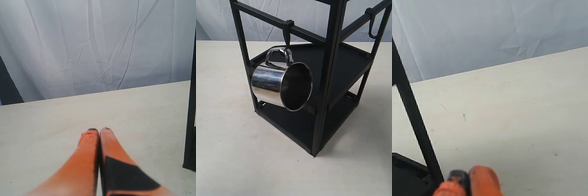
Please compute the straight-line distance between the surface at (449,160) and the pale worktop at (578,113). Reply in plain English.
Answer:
Somewhere around 20.1 cm.
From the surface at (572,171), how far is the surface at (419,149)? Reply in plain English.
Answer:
Somewhere around 23.4 cm.
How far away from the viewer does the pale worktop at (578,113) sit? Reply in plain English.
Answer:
That's 48.8 cm.
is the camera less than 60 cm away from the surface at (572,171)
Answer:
yes
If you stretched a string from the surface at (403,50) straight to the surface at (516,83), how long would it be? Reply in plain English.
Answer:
29.3 cm
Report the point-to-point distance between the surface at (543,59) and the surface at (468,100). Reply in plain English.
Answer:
About 18.6 cm apart.
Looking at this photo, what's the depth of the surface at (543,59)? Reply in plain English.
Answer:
Maybe 67.5 cm.
